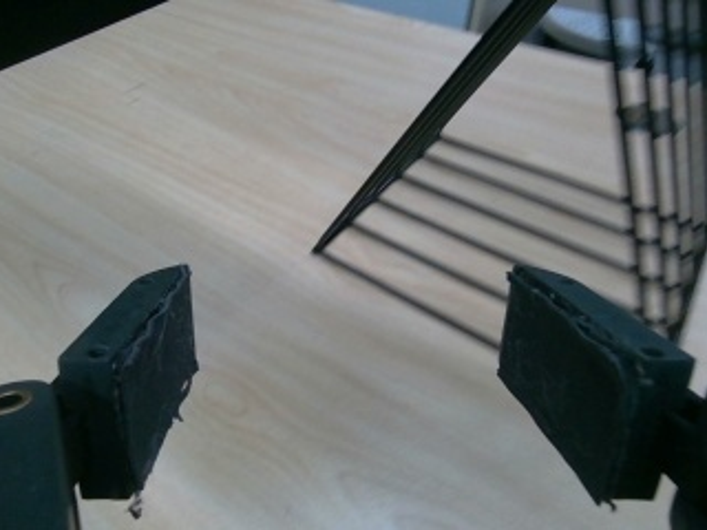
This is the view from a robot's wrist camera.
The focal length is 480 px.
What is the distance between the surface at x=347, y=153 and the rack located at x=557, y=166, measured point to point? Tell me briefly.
Just about 15.3 centimeters.
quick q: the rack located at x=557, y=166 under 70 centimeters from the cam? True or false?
true
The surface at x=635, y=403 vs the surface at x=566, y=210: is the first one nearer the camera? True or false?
true
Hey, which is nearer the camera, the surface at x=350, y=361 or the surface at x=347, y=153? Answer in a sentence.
The closer one is the surface at x=350, y=361.
